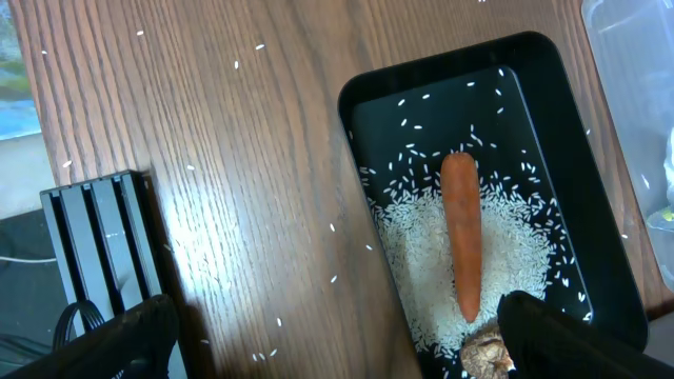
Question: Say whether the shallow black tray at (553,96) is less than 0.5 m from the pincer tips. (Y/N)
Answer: Y.

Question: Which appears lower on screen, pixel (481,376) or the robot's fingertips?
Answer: Pixel (481,376).

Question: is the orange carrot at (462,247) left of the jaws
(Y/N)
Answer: N.

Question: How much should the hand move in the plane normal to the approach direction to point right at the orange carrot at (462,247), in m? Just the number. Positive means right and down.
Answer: 0.097, 0.086

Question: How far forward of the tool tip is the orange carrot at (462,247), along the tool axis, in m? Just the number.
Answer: 0.149

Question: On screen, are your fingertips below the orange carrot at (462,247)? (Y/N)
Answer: Y.

